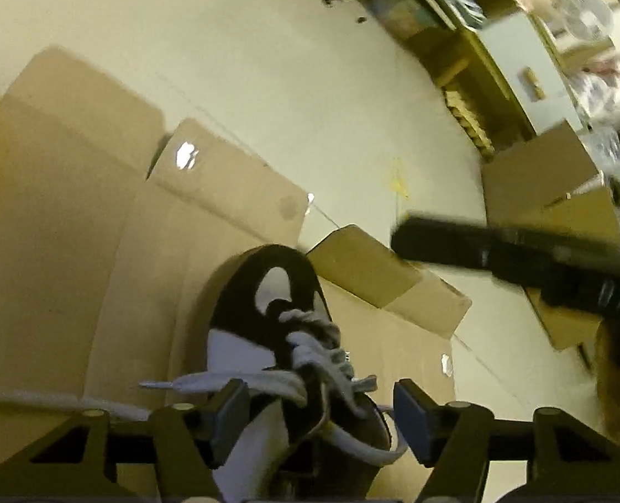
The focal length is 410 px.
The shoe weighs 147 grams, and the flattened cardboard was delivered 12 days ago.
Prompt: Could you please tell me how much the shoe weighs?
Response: The shoe weighs 147 grams.

Prompt: What's the depth to the black-and-white shoe @ 277,339? Round it. Tell me briefly.
Response: Roughly 23 centimeters from the viewpoint.

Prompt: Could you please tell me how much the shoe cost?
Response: I can't tell the shoe's price from this photo.

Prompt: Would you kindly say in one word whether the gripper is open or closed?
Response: Open

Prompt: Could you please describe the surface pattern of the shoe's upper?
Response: Black and white patches

Prompt: How much distance separates the camera from the floor @ 277,46? Round it. Tell me briefly.
Response: Looks like 54 centimeters.

